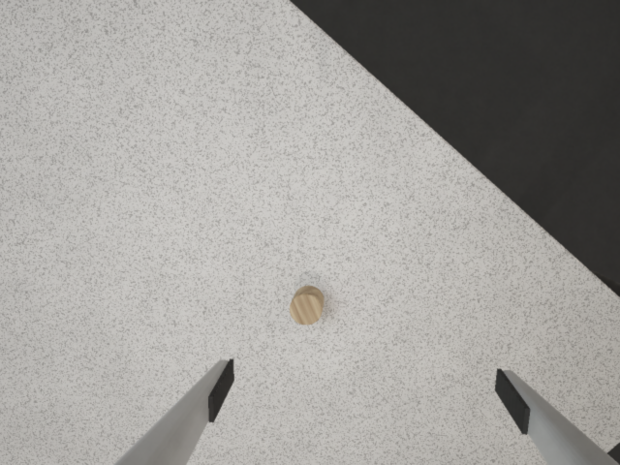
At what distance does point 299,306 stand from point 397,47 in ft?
3.50

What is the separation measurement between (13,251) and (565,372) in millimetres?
586

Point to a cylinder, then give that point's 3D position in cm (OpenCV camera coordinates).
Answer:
(307,305), at (-0.1, 7.0, 39.8)

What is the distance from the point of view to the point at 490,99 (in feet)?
3.99

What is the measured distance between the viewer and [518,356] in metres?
0.41

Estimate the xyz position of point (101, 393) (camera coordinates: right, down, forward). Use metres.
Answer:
(-0.229, 0.178, 0.473)

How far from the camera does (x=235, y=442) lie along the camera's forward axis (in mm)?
466

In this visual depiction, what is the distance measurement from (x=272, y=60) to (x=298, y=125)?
0.208 ft

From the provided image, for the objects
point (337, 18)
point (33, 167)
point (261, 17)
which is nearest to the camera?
point (261, 17)

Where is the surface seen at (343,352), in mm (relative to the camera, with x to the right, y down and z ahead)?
(36, 125, 433)

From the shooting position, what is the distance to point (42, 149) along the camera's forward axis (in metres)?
0.43

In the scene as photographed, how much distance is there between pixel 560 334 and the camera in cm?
40.4

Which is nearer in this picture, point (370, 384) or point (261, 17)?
point (261, 17)

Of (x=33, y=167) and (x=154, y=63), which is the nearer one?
(x=154, y=63)

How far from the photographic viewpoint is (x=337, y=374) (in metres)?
0.44

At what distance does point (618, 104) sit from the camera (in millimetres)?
1178

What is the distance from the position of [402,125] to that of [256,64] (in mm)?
148

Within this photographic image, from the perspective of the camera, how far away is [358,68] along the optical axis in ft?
1.25
